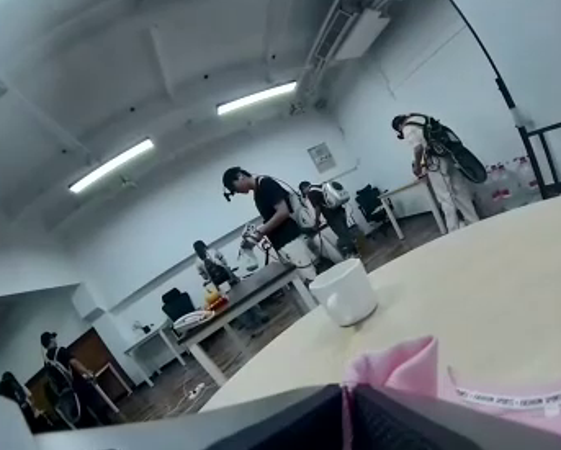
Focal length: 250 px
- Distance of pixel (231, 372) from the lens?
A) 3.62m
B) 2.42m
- B)
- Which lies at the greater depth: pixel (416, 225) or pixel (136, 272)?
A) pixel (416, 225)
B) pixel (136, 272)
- B)
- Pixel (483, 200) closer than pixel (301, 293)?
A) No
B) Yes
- A)
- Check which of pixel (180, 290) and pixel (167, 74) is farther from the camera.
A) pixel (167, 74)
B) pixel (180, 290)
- B)
